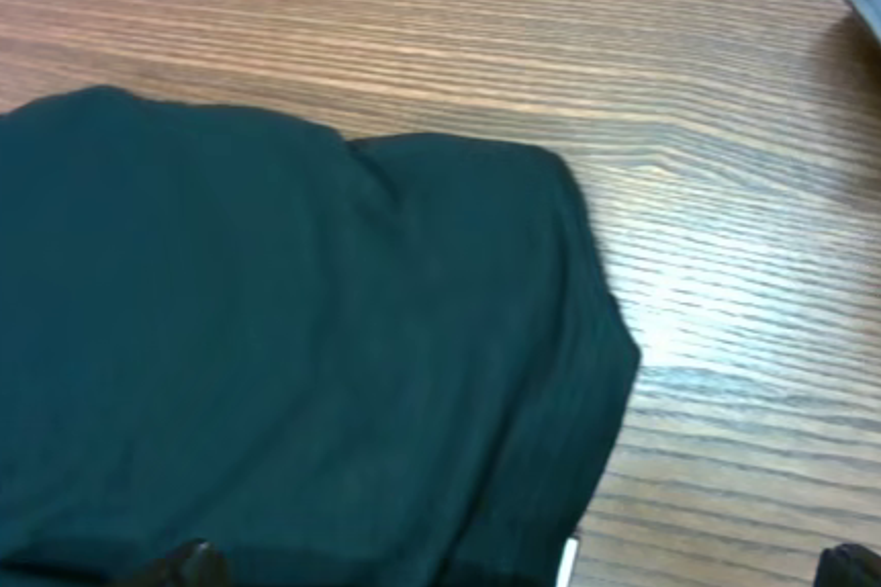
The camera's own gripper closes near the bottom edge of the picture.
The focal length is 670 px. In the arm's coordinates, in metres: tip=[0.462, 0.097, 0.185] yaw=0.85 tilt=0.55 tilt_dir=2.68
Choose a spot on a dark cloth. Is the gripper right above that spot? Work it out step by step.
Dark cloth: at (250, 334)
Where the gripper would land: (591, 463)
Offset right in the picture ~ -0.161 m
Offset up in the picture ~ 0.057 m
Picture right, in the arm's axes = (cos(yaw), sin(yaw)) = (cos(0.85), sin(0.85)) = (0.660, 0.751)
Picture up, in the arm's axes = (-sin(yaw), cos(yaw)) = (-0.751, 0.660)
Move = offset right * picture right + offset up * picture up = -0.161 * (0.660, 0.751) + 0.057 * (-0.751, 0.660) = (-0.149, -0.083) m
Target = tip + move = (0.462, 0.097) + (-0.149, -0.083) = (0.313, 0.014) m
Length of the move = sqrt((-0.149)**2 + (-0.083)**2) = 0.171 m
Lined up (within 0.02 m)? 0.171 >= 0.02, so no
